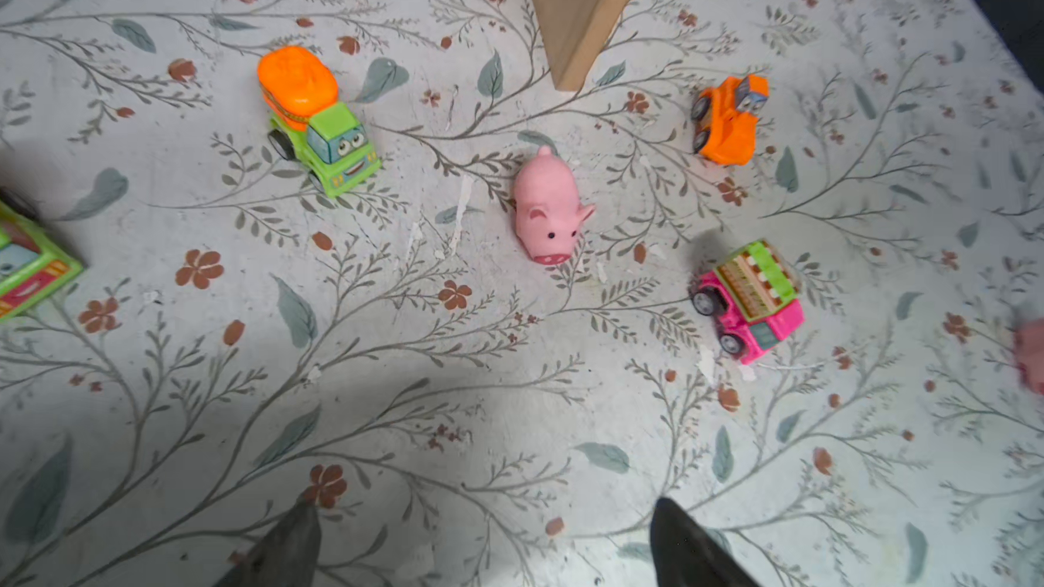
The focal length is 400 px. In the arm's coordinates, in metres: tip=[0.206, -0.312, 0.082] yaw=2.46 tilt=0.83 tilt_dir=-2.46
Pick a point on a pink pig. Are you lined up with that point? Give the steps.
Pink pig: pixel (552, 212)
Where the gripper would land if lowered vertically: (443, 494)
Offset right in the picture ≈ 0.041 m
Offset up in the picture ≈ 0.108 m
Picture right, in the arm's axes = (cos(yaw), sin(yaw)) = (cos(2.46), sin(2.46)) = (-0.777, 0.630)
Picture up, in the arm's axes = (-sin(yaw), cos(yaw)) = (-0.630, -0.777)
Move = offset right * picture right + offset up * picture up = 0.041 * (-0.777, 0.630) + 0.108 * (-0.630, -0.777) = (-0.100, -0.058) m
Goal = tip + move = (0.206, -0.312) + (-0.100, -0.058) = (0.106, -0.370) m
Length of the move = sqrt((-0.100)^2 + (-0.058)^2) = 0.116 m
Lined up (within 0.02 m)? 0.116 >= 0.02, so no
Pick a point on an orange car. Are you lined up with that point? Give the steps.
Orange car: pixel (727, 105)
Where the gripper would land if lowered vertically: (443, 494)
Offset right in the picture ≈ 0.152 m
Offset up in the picture ≈ 0.188 m
Picture right, in the arm's axes = (cos(yaw), sin(yaw)) = (cos(2.46), sin(2.46)) = (-0.777, 0.630)
Picture up, in the arm's axes = (-sin(yaw), cos(yaw)) = (-0.630, -0.777)
Move = offset right * picture right + offset up * picture up = 0.152 * (-0.777, 0.630) + 0.188 * (-0.630, -0.777) = (-0.237, -0.050) m
Goal = tip + move = (0.206, -0.312) + (-0.237, -0.050) = (-0.031, -0.362) m
Length of the move = sqrt((-0.237)^2 + (-0.050)^2) = 0.242 m
Lined up (within 0.02 m)? 0.242 >= 0.02, so no
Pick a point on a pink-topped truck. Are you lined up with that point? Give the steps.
Pink-topped truck: pixel (747, 293)
Where the gripper would land if lowered vertically: (443, 494)
Offset right in the picture ≈ 0.134 m
Offset up in the picture ≈ 0.079 m
Picture right, in the arm's axes = (cos(yaw), sin(yaw)) = (cos(2.46), sin(2.46)) = (-0.777, 0.630)
Picture up, in the arm's axes = (-sin(yaw), cos(yaw)) = (-0.630, -0.777)
Move = offset right * picture right + offset up * picture up = 0.134 * (-0.777, 0.630) + 0.079 * (-0.630, -0.777) = (-0.154, 0.023) m
Goal = tip + move = (0.206, -0.312) + (-0.154, 0.023) = (0.052, -0.289) m
Length of the move = sqrt((-0.154)^2 + 0.023^2) = 0.156 m
Lined up (within 0.02 m)? 0.156 >= 0.02, so no
